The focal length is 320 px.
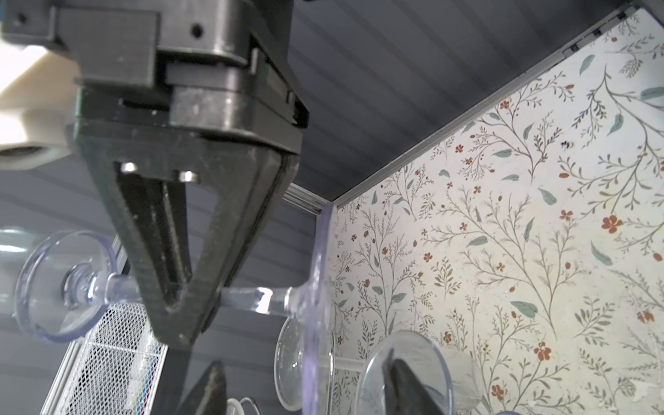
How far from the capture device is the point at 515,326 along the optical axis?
446 mm

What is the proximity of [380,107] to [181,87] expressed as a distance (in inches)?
25.28

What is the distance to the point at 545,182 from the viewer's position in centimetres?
47.8

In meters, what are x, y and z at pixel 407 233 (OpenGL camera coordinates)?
(0.144, -0.047, -0.641)

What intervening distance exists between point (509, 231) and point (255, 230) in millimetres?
472

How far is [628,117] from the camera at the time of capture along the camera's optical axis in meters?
0.428

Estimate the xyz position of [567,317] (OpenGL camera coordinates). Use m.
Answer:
(0.278, -0.121, -0.408)

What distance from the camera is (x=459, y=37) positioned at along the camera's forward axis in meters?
0.558

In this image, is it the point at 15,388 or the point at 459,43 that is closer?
the point at 15,388

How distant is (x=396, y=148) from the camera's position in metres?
0.780

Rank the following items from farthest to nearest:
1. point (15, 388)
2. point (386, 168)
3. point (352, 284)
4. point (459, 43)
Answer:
point (386, 168)
point (352, 284)
point (459, 43)
point (15, 388)

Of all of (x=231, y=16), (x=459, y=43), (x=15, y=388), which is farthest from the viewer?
(x=459, y=43)

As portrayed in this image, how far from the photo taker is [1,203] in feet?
1.557

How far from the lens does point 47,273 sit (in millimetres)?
112

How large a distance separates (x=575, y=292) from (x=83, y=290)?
1.608 feet

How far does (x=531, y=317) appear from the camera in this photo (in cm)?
43.6

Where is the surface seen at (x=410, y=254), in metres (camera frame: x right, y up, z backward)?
(0.144, -0.082, -0.616)

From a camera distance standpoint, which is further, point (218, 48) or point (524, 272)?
point (524, 272)

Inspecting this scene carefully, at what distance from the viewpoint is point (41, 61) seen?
0.105 m

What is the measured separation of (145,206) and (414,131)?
2.274 ft

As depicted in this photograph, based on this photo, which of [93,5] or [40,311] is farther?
[40,311]

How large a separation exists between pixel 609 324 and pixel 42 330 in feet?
1.628

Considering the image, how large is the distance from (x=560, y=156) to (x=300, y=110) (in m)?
0.472
